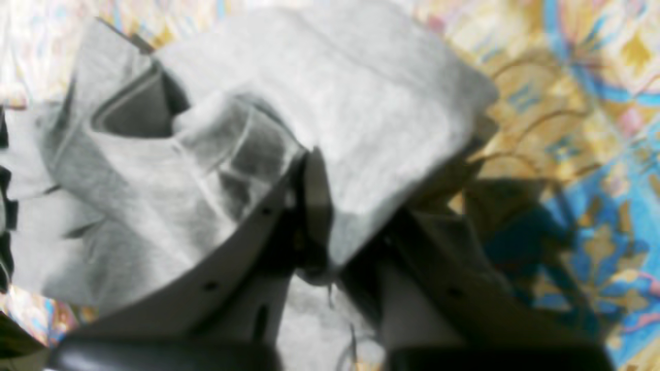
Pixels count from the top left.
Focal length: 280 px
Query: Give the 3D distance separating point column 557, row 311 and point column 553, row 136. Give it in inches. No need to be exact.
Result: 3
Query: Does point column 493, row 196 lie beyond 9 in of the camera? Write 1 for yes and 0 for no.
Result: 0
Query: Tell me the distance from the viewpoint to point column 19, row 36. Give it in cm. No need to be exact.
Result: 21
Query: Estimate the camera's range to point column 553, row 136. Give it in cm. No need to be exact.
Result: 13
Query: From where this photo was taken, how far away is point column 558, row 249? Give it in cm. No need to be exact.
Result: 13
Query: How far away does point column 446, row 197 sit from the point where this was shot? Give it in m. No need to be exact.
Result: 0.14
